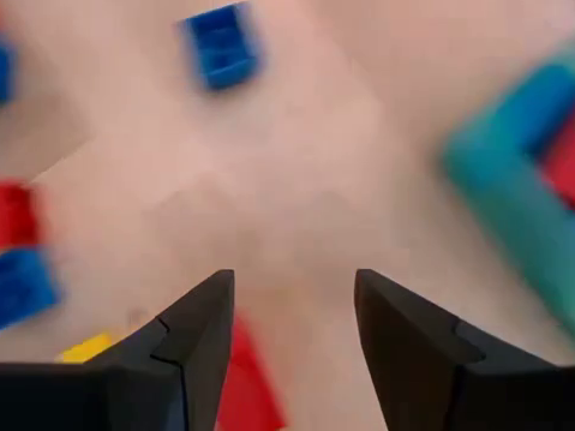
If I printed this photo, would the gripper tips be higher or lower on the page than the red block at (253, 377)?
In the photo, the gripper tips appear higher than the red block at (253, 377).
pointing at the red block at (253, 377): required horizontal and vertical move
1.2 cm to the left and 7.6 cm down.
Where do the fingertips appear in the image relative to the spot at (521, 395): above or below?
In the image, the fingertips are above the spot at (521, 395).
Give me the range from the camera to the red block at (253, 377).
I'd say 17.8 cm.
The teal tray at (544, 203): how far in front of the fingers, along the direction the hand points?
That'd be 6.3 cm.
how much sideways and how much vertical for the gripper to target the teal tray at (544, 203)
11.3 cm to the right and 0.2 cm up, roughly.
